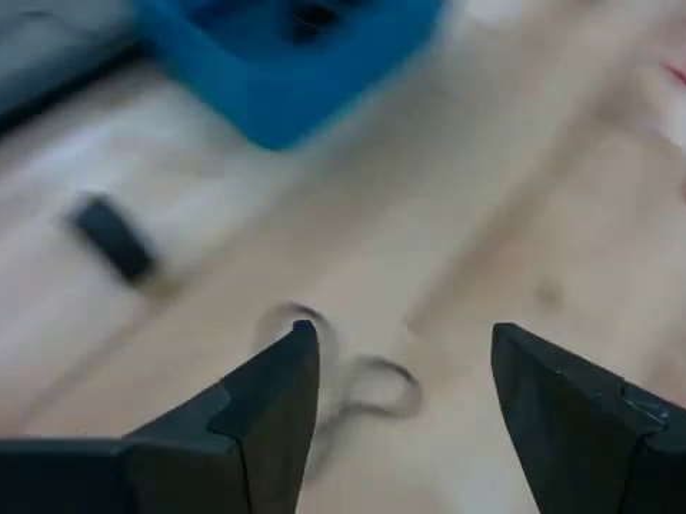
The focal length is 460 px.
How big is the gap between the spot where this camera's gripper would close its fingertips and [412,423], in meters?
0.115

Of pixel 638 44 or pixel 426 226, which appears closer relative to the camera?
pixel 426 226

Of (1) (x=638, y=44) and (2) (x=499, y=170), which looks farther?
(1) (x=638, y=44)

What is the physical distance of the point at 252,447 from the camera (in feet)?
0.202

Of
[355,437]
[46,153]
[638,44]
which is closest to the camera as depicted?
[355,437]

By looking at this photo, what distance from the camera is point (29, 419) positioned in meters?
0.202

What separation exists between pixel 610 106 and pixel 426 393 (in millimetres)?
237

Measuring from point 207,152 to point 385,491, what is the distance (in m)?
0.201

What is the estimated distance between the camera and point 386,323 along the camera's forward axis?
0.228 meters

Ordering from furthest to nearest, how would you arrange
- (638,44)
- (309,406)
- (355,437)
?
1. (638,44)
2. (355,437)
3. (309,406)

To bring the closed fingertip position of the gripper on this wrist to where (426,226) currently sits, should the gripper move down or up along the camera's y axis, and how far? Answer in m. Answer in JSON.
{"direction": "up", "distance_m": 0.037}

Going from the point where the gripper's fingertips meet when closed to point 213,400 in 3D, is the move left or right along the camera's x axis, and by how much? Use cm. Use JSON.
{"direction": "left", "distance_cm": 3.5}

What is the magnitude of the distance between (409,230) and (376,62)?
10.1 centimetres

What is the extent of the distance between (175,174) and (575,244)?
0.227 m

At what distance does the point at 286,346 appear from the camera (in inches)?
3.62

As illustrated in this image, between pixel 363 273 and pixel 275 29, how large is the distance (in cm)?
18.7

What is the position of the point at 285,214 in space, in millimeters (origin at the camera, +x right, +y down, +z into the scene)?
(-31, -23, 254)

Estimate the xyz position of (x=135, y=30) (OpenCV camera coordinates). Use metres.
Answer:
(-0.127, -0.139, 0.290)

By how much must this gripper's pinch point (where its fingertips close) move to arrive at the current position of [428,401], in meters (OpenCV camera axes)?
(0.024, 0.047, 0.104)

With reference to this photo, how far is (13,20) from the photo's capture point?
30.8 cm

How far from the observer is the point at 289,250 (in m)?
0.244

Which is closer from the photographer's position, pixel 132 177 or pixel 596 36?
pixel 132 177

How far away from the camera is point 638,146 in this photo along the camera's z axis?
29.0cm

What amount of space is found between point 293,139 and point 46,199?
134mm

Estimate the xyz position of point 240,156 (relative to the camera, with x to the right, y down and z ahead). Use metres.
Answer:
(-0.058, -0.058, 0.270)

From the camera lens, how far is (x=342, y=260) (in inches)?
9.56

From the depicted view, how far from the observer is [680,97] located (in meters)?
0.312
